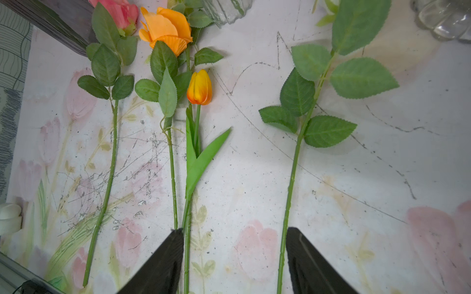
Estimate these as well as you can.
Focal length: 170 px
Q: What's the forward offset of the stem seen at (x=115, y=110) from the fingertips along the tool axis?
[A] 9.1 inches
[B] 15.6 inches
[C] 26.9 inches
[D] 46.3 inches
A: A
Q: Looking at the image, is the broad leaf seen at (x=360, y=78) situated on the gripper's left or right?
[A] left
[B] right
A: B
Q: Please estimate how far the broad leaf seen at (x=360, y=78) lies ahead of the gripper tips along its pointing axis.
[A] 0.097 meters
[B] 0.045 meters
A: A
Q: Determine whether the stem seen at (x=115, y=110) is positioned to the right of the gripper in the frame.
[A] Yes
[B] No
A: B
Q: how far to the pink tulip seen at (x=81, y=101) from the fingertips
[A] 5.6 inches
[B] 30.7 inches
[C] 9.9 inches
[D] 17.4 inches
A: D
